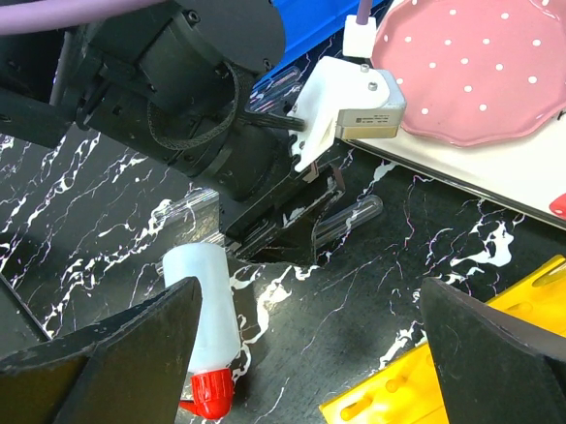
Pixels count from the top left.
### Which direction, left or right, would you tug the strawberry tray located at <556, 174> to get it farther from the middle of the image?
right

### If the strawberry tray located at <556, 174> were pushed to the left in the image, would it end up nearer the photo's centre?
yes

